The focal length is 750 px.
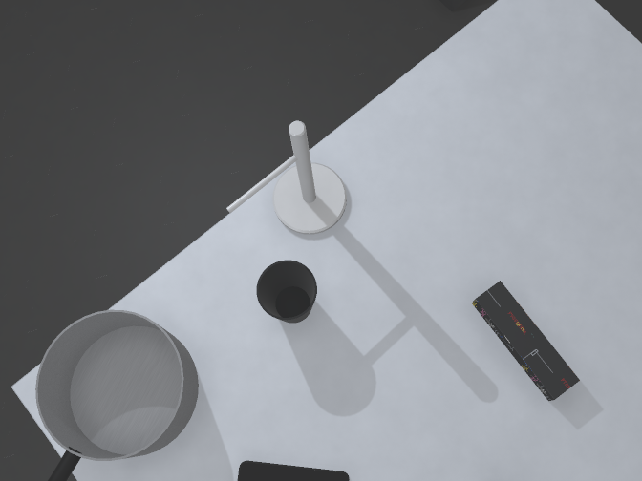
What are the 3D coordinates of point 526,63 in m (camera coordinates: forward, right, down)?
(1.231, 0.337, -0.290)

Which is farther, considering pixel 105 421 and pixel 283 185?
pixel 283 185

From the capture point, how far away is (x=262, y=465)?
1078 millimetres

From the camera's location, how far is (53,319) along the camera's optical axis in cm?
191.9

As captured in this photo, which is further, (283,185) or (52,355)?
(283,185)

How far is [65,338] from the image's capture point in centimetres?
104.7

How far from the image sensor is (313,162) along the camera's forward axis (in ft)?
3.904

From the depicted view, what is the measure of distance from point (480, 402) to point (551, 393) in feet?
0.335

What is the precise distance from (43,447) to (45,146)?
788 mm

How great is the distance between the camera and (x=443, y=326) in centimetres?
112.6

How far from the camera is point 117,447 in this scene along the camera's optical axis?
1.097m

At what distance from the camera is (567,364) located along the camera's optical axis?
107.0 centimetres

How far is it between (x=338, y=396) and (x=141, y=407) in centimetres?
29.0

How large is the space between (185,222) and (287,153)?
325 millimetres

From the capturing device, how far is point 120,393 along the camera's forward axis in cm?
111.6

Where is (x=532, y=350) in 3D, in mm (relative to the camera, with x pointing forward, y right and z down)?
(1076, 302, 158)

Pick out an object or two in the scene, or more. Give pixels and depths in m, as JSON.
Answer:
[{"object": "box", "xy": [525, 342], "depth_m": 1.079}, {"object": "pot", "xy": [114, 388], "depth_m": 1.119}, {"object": "cup", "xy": [287, 291], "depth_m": 1.146}]
